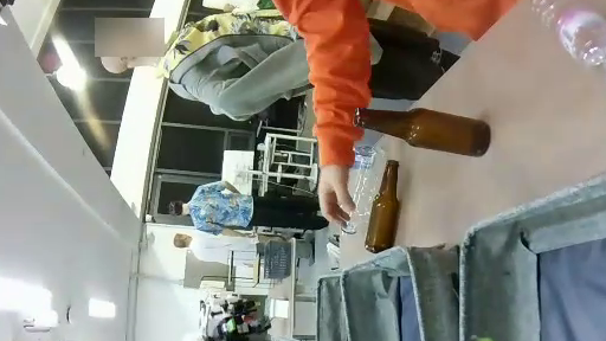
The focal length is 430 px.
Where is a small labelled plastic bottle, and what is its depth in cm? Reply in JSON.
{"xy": [588, 37], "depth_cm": 34.2}
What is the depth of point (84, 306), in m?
3.454
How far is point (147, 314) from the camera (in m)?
5.277
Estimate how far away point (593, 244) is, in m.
0.373
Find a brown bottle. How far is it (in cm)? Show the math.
Location: (423, 127)
Edge pixels: (419, 147), (426, 109)
Span in pixels = √((426 - 419)² + (147 - 109)²) = 39 px
True span ≈ 5.3 cm
Distance from the camera = focal length · true span / span in pixels = 430 · 5.3 / 39 = 58.4 cm
